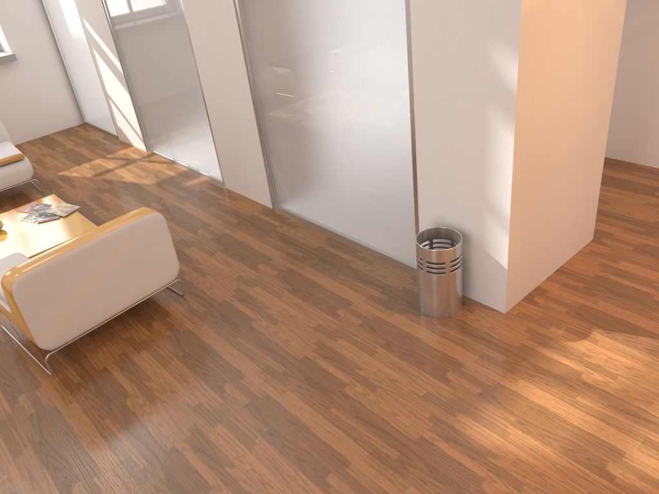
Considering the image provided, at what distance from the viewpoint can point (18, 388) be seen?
10.2 ft

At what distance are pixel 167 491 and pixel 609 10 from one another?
3.10 m

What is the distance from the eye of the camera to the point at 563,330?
3005 mm

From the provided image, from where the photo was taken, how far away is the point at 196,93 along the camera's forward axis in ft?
15.7

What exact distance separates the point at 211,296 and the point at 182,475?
134 centimetres

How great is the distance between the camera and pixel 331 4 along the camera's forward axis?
125 inches

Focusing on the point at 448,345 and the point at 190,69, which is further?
the point at 190,69

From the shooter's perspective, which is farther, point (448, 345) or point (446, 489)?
point (448, 345)

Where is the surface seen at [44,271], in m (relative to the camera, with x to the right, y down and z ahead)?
(-1.46, 0.13, 2.93)

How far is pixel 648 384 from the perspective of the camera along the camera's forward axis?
263cm

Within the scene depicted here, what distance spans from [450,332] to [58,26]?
5.92 metres

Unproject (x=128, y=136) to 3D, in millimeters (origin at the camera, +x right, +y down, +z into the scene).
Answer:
(-2238, -1228, 6350)

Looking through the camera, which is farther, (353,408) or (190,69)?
(190,69)

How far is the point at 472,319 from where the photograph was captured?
10.4 ft

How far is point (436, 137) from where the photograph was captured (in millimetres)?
2994

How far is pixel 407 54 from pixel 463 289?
1359mm

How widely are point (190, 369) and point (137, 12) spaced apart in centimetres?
341

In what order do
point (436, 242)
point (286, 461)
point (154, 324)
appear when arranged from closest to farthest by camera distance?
point (286, 461)
point (436, 242)
point (154, 324)

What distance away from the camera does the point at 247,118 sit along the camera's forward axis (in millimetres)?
4314

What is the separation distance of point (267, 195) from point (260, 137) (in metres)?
0.50

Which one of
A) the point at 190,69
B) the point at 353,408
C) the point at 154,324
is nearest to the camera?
the point at 353,408

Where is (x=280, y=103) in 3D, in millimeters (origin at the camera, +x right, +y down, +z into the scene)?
(-336, -993, 3941)

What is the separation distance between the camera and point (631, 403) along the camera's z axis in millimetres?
2548
